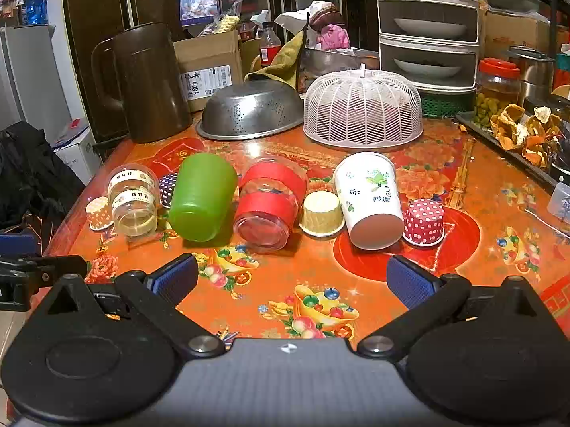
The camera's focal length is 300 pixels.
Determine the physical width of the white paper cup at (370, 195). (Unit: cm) 5.7 cm.
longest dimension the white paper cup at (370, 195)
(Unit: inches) 3.9 in.
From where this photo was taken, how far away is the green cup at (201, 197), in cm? 29.2 cm.
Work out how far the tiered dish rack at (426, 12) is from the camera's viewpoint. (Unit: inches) 19.2 in.
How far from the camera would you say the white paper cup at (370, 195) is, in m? 0.263 m.
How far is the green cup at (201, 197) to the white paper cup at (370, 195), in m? 0.166 m.
